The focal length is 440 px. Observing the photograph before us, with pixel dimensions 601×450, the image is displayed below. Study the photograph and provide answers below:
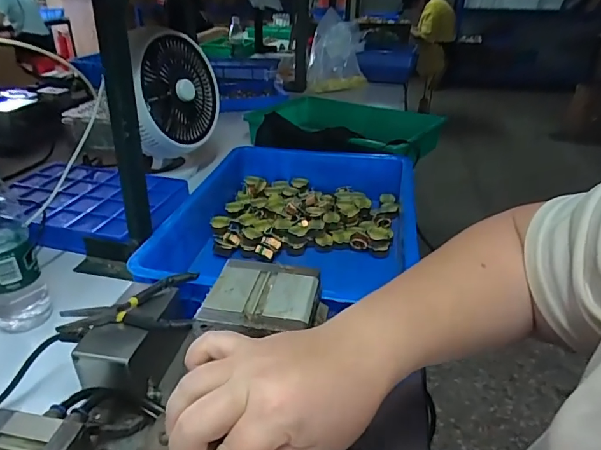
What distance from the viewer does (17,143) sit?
3.415 ft

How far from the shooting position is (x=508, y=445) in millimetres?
1195

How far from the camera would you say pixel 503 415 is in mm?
1259

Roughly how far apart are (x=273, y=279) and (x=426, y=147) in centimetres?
71.8

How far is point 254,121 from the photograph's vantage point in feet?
3.55

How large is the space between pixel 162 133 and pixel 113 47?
305 mm

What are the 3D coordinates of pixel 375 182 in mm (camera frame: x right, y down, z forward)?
(133, -75, 794)

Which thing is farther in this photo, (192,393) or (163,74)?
(163,74)

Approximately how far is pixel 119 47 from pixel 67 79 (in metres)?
0.91

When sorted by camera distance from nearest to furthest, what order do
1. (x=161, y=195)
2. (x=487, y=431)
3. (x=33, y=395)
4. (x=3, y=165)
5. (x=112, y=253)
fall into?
(x=33, y=395) → (x=112, y=253) → (x=161, y=195) → (x=3, y=165) → (x=487, y=431)

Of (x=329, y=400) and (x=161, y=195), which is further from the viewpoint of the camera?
(x=161, y=195)

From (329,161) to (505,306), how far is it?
51.2 cm

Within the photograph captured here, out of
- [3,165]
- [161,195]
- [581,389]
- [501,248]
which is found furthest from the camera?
[3,165]

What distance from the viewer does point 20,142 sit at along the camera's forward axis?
104.2cm

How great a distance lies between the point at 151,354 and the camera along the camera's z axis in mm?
423

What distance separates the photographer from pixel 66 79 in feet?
4.13

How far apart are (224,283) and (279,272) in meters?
0.05

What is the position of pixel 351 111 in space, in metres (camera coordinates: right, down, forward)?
(0.134, -0.303, 1.186)

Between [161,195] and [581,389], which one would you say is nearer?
[581,389]

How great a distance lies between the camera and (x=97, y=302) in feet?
2.03

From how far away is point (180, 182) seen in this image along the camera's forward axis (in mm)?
821

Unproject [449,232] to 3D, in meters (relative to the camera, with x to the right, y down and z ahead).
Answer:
(0.931, 0.046, 2.820)

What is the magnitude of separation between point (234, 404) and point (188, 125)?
726 millimetres
